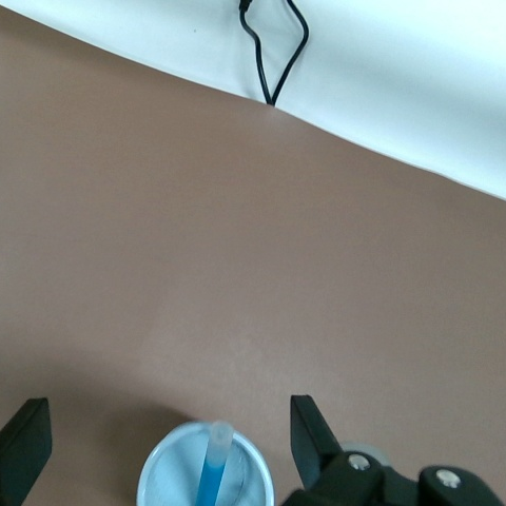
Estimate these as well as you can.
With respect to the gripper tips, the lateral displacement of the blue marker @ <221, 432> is 2.8 cm to the right.
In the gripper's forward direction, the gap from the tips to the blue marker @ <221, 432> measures 10.2 cm.
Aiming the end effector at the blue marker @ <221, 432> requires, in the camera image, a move down.
